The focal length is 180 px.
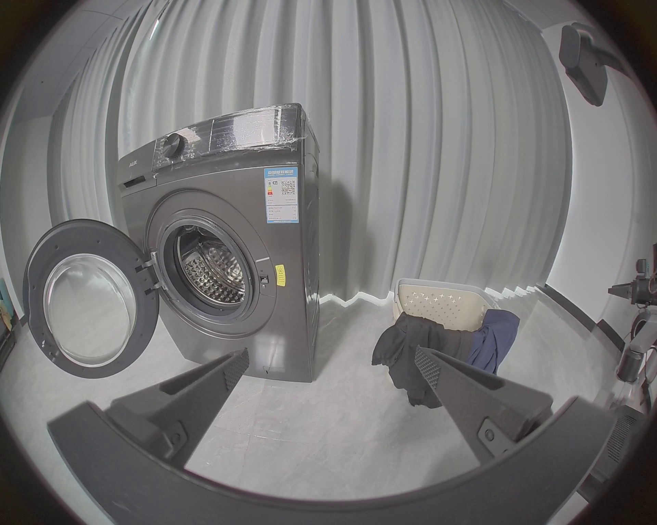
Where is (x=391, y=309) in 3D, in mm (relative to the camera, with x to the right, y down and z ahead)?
(390, 291, 1040)

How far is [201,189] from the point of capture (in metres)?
0.33

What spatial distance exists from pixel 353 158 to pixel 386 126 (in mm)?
257

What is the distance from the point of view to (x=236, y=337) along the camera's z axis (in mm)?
502

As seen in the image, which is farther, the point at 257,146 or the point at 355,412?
the point at 355,412

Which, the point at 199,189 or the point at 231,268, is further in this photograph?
the point at 231,268

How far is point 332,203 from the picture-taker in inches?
36.24

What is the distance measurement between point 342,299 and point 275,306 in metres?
0.71

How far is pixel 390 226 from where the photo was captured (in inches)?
35.92

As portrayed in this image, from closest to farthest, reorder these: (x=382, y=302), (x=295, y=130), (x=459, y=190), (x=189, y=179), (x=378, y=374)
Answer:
(x=295, y=130) < (x=189, y=179) < (x=378, y=374) < (x=459, y=190) < (x=382, y=302)

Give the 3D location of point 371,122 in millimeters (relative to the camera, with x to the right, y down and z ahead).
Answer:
(216, -704, 742)

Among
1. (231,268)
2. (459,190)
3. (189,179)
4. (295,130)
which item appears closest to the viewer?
(295,130)

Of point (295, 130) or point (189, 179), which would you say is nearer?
point (295, 130)

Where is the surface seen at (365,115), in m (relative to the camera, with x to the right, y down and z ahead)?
(0.179, -0.712, 0.697)

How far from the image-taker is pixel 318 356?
73.3 cm

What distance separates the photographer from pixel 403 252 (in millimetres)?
1018

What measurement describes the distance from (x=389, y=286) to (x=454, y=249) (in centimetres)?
49.6

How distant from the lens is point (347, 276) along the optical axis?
1015 millimetres

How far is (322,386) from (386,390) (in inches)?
9.70

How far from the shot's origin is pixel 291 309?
44.2 cm

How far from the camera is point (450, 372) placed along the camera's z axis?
0.209 ft

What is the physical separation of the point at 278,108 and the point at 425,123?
84.4cm

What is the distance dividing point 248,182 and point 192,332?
0.56 metres
